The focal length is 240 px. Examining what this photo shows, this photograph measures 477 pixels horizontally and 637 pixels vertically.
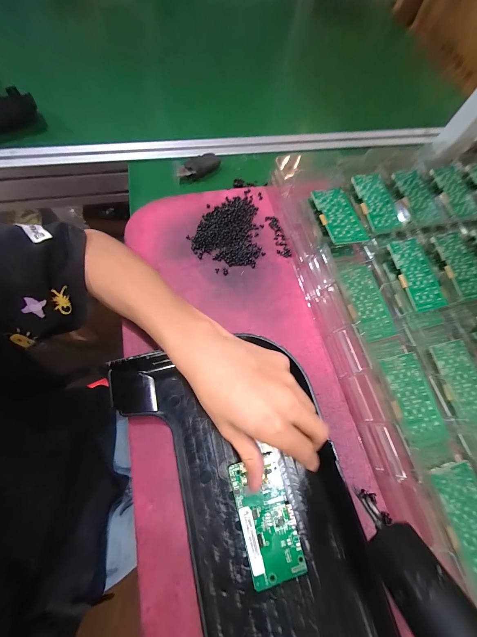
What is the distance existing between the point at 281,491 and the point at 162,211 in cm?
37.4

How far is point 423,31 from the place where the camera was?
30.74 inches

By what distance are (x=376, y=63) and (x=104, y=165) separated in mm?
1060

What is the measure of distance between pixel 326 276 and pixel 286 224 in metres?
0.102

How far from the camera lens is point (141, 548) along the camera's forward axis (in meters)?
0.218

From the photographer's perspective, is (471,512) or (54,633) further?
(54,633)

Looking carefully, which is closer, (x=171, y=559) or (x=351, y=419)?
(x=171, y=559)

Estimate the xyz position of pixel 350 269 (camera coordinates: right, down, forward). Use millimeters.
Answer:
(143, -62, 311)

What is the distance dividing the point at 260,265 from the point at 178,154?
0.256 m

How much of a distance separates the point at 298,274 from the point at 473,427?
255 millimetres

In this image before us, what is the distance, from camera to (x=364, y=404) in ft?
0.889

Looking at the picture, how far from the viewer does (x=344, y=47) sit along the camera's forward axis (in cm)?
79.3

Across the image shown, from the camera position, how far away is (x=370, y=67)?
0.869 m

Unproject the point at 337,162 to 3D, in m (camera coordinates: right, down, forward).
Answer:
(0.141, -0.223, 0.348)

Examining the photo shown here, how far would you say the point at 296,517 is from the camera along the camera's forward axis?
22.7 cm

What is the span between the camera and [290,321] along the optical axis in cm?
30.9

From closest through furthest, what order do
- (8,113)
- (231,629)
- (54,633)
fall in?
(231,629)
(54,633)
(8,113)

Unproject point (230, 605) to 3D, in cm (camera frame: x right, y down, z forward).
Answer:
(-0.7, 24.1, 20.5)

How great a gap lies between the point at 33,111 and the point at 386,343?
0.657 metres

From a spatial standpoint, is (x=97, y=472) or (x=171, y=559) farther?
(x=97, y=472)

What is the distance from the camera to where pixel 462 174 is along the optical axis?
1.228ft

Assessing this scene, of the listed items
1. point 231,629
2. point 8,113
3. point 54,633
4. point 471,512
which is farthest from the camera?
point 8,113

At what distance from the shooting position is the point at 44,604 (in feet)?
0.929
